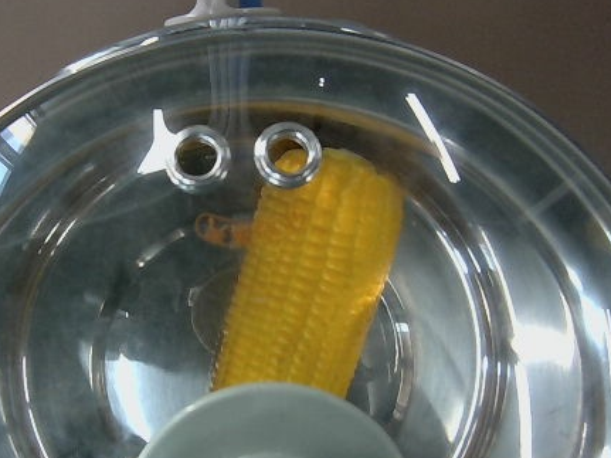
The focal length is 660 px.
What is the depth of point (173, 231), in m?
0.261
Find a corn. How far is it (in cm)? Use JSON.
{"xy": [323, 236], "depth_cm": 21.3}
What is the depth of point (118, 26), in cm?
29.5
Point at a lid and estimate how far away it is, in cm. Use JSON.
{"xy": [37, 321], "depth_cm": 25.1}
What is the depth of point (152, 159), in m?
0.211
